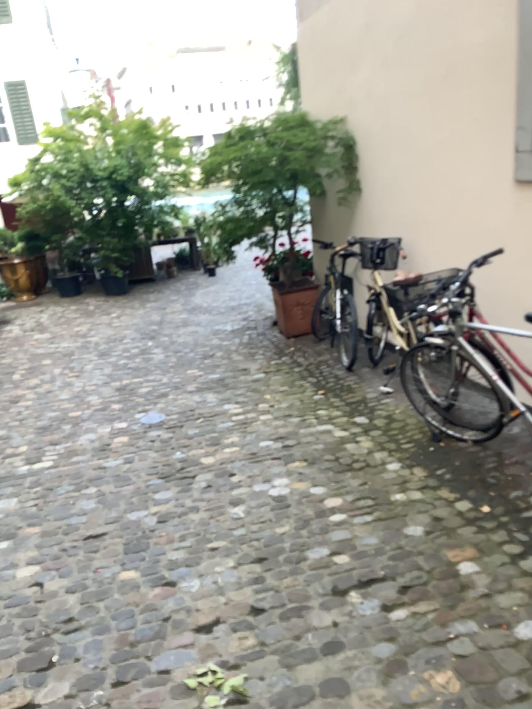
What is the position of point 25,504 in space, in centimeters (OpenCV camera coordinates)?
(-135, 88, 326)

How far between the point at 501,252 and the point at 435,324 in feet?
2.27

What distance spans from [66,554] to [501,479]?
7.17 feet

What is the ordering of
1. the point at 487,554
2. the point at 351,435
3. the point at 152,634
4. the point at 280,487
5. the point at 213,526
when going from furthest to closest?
the point at 351,435 → the point at 280,487 → the point at 213,526 → the point at 487,554 → the point at 152,634

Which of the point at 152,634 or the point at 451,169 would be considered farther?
the point at 451,169

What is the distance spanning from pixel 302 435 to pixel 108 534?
1.48m

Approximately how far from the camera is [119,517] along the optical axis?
9.86 feet

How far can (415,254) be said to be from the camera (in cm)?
460

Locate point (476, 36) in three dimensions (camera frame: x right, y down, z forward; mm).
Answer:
(1254, -1840, 3436)

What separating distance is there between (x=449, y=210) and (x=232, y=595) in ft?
9.62

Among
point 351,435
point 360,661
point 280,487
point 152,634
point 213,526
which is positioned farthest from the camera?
point 351,435

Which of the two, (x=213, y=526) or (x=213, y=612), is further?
(x=213, y=526)

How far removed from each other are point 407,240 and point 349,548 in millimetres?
2868

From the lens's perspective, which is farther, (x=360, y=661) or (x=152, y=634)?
(x=152, y=634)

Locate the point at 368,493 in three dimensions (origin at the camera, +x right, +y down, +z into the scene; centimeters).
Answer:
(54, 76, 303)

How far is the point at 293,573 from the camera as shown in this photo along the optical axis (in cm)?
242

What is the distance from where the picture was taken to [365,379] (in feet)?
16.0

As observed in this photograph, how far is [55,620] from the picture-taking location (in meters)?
2.27

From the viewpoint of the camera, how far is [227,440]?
153 inches

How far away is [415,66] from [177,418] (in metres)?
3.07

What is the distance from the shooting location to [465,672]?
1841mm

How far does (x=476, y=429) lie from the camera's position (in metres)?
3.54

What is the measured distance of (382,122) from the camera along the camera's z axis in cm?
478
